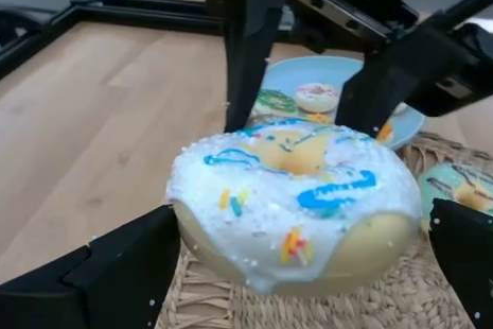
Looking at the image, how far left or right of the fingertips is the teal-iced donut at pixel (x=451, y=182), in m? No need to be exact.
0.13 to the right
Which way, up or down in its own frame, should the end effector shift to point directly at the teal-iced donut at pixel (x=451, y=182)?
down
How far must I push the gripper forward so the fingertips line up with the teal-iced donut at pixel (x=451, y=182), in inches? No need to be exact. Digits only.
6
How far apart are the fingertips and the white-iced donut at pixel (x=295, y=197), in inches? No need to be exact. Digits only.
1
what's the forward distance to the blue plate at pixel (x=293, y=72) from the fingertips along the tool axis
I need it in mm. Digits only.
309
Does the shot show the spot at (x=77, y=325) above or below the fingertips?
below
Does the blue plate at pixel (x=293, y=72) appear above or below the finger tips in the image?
above
